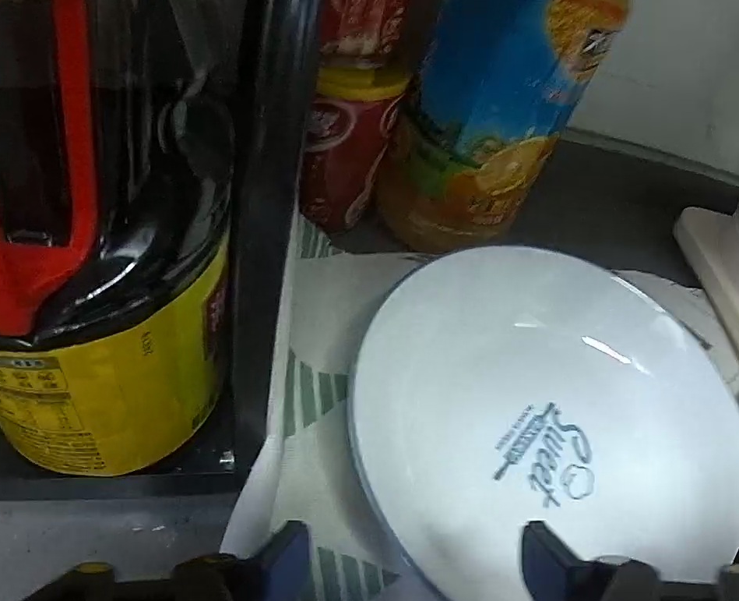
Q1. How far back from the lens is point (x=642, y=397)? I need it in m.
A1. 0.267

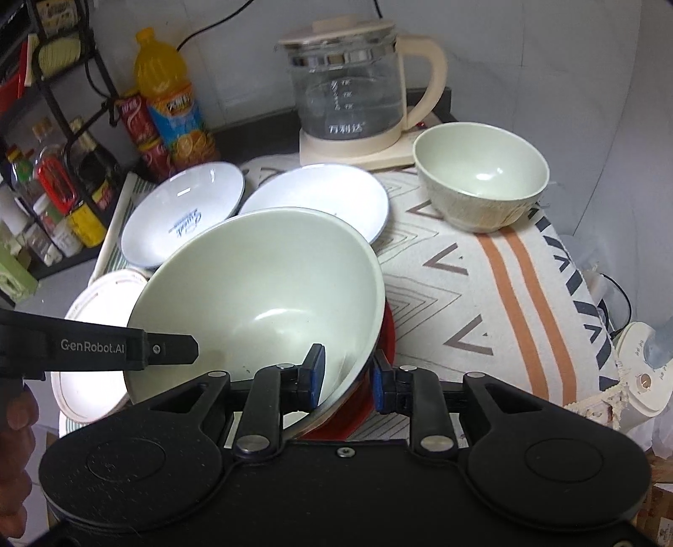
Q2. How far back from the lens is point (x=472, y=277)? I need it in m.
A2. 0.288

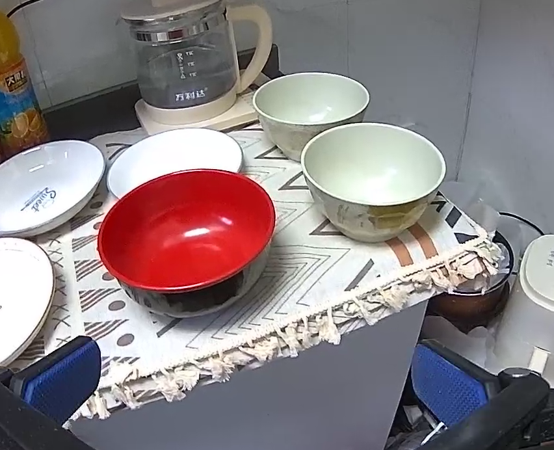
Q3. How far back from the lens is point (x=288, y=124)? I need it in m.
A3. 0.568

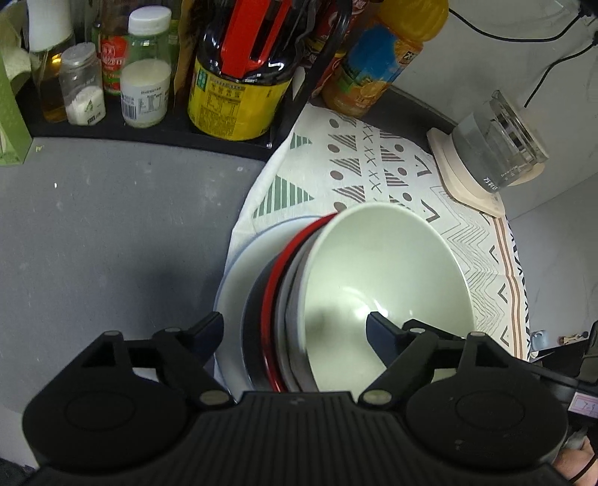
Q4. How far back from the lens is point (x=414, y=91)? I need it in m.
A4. 0.423

